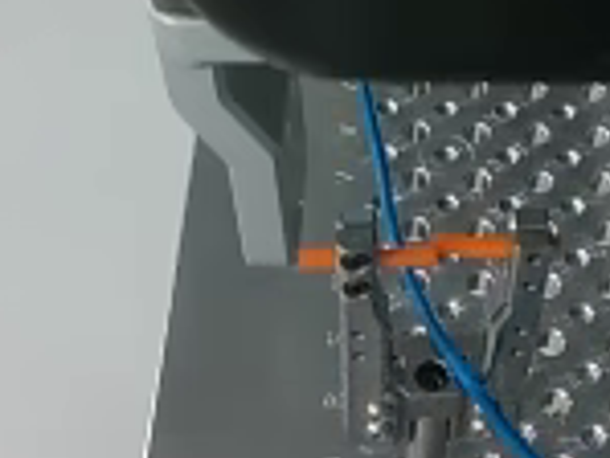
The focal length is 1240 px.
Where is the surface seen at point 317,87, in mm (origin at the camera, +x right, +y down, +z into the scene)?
(4, -48, 420)

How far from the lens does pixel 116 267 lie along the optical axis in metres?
0.383

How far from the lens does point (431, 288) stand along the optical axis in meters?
0.372

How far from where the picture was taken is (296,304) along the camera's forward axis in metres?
0.371

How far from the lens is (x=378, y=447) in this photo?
1.126 feet

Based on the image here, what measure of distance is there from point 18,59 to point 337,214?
0.442 ft

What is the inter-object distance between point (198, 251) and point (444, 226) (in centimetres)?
7.5

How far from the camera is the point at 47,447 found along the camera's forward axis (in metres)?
0.349

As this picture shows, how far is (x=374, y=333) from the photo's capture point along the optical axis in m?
0.200

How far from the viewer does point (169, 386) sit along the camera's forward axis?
1.170 ft

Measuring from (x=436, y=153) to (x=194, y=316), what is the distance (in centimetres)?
9.6

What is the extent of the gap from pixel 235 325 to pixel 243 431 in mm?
34

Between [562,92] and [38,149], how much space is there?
6.88 inches

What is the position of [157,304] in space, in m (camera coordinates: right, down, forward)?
(-0.043, 0.022, 0.375)

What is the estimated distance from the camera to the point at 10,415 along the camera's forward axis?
356mm

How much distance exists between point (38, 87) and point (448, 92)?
140mm

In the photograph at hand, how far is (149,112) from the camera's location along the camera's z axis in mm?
423

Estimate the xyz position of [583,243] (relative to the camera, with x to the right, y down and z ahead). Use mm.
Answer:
(86, 5, 379)
